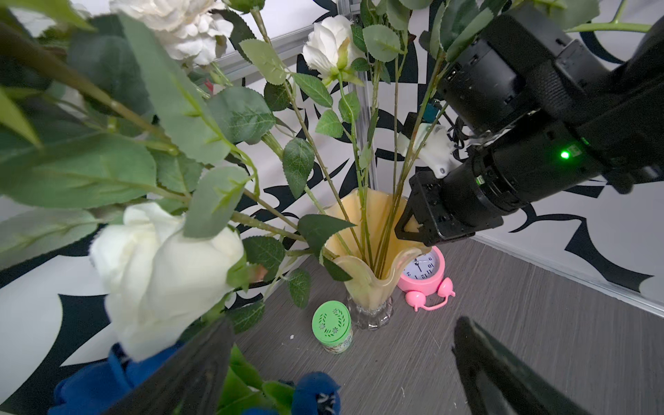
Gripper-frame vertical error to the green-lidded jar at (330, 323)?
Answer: Down: 27.0 cm.
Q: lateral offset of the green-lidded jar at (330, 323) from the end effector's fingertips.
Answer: Left: 1.3 cm.
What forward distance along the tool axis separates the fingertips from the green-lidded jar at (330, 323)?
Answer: Approximately 20.4 cm.
